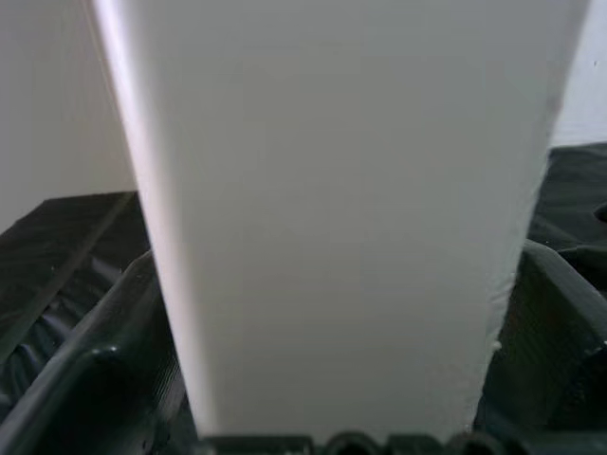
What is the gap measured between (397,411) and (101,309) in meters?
0.05

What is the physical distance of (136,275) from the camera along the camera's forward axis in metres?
0.07

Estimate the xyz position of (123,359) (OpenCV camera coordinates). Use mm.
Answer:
(-26, 19, 56)

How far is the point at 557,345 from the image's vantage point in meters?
0.06

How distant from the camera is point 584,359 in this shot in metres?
0.06

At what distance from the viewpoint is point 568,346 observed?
5.9 cm

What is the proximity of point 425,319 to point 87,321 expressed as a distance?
0.170 feet

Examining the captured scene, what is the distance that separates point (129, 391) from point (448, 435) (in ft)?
0.17

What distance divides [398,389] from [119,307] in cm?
4.6

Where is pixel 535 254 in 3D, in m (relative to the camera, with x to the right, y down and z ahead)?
(0.041, 0.005, 0.069)

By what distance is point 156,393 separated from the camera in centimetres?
6.1

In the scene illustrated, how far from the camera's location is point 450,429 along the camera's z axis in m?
0.07

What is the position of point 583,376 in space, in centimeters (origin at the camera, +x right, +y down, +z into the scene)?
(4.1, 2.2, 5.7)

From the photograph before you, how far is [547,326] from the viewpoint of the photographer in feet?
0.21

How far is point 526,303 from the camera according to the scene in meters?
0.07

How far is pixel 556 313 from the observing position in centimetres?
6.2

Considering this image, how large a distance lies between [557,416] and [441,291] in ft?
0.09
